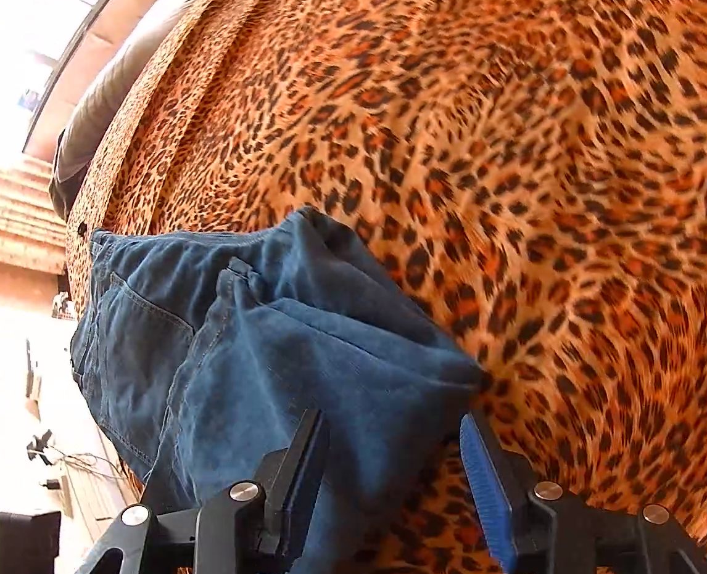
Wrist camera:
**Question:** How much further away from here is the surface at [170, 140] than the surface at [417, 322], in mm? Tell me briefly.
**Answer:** Looks like 238 mm.

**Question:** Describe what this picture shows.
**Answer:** A two-fingered gripper with blue pads is held over blue denim clothing on a leopard-print surface, with part of a room visible at the left.

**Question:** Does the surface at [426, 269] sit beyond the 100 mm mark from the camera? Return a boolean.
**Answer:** true

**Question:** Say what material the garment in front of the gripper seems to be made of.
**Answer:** It seems to be made of blue denim.

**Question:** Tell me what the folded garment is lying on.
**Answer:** The blue garment is lying on a leopard-print cloth.

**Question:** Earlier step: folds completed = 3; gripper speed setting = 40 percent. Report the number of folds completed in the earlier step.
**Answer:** 3 folds

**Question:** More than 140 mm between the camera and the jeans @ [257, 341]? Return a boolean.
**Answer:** true

